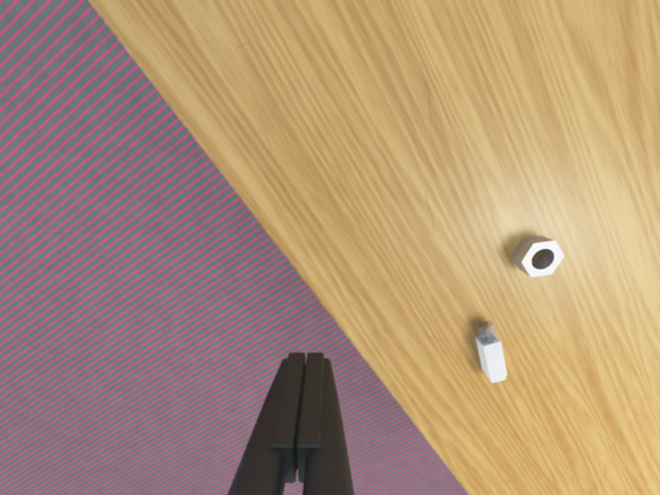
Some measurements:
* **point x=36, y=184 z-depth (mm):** 1003
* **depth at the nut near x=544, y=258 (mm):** 214
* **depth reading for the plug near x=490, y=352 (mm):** 231
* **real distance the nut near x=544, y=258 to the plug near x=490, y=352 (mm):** 83
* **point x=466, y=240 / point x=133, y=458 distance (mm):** 1968
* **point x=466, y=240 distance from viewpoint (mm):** 214
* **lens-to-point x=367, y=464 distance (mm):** 1479
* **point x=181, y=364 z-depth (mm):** 1261
